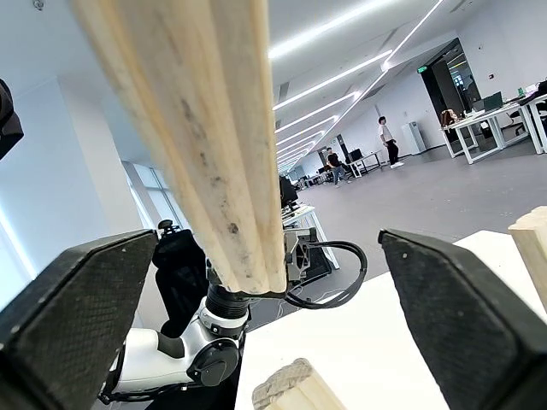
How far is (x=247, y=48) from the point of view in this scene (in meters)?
0.059

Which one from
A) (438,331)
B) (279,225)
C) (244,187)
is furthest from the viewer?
(279,225)

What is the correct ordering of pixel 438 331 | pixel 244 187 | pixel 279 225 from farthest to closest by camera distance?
pixel 279 225, pixel 244 187, pixel 438 331

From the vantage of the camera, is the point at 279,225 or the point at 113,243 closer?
the point at 113,243

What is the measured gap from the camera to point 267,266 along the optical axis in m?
0.134

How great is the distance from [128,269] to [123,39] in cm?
5.9

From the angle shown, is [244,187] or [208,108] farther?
[244,187]

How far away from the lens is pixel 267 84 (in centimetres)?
6.9

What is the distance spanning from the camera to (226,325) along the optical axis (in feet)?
1.090

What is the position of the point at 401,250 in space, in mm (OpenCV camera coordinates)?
(42, 9, 83)

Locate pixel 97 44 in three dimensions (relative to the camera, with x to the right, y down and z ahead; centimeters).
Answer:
(-3.7, -3.8, 5.5)

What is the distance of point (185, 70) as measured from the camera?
0.060 m

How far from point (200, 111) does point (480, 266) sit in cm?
7.8

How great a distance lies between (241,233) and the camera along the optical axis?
0.361ft

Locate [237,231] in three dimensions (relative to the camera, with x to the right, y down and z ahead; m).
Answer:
(-0.014, 0.004, 0.109)

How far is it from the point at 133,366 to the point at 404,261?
1.112 ft

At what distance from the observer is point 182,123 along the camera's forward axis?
0.234 feet

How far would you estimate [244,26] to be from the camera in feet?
0.181

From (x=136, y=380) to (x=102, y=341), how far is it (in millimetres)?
307

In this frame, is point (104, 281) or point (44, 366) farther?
point (104, 281)

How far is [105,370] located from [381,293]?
2.153 ft

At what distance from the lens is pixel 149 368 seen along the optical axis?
1.022ft

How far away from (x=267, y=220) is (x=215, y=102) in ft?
0.177
